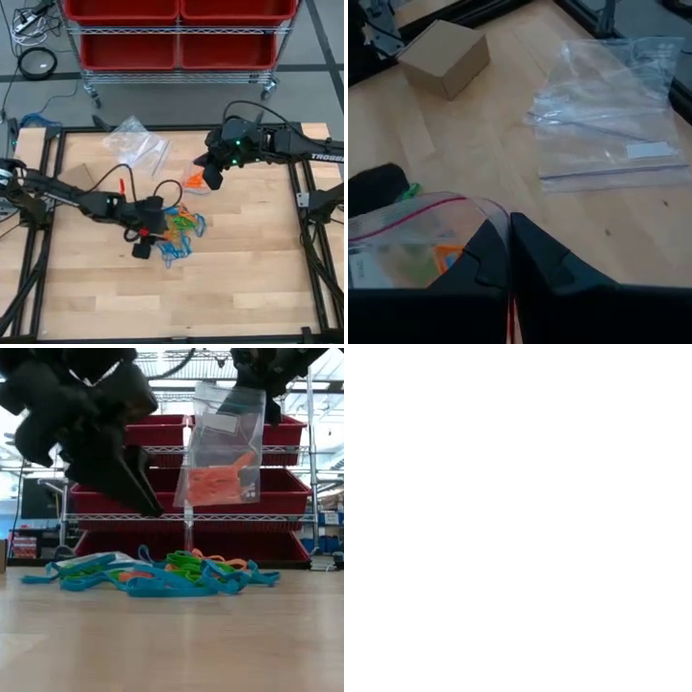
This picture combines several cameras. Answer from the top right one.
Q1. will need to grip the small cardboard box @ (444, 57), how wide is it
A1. 4.8 in

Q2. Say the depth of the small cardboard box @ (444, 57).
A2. 18.4 in

